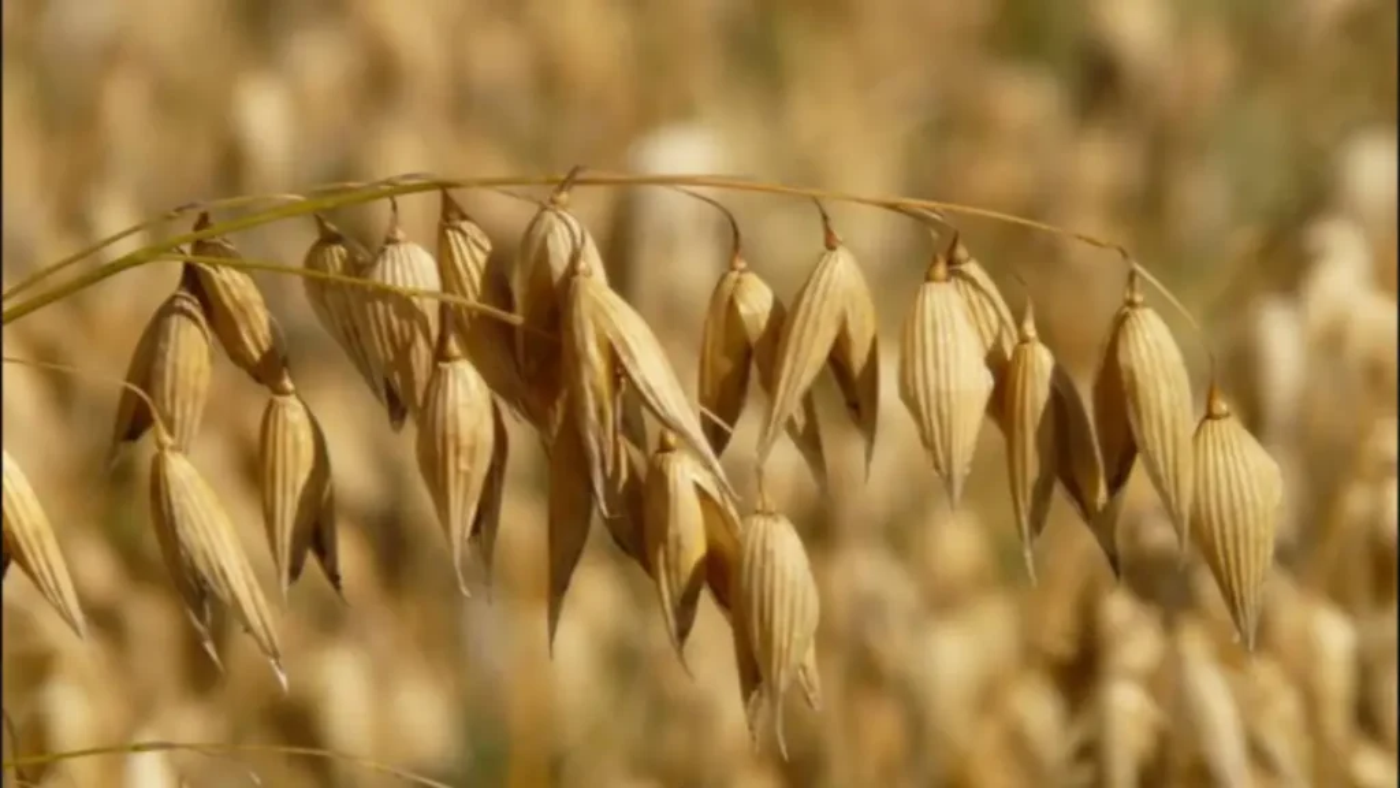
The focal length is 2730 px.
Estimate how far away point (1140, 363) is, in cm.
23.9
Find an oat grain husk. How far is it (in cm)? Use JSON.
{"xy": [457, 445], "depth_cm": 23.4}
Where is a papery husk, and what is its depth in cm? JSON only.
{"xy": [1030, 435], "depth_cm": 23.9}
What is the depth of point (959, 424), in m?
0.234
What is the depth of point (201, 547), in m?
0.238
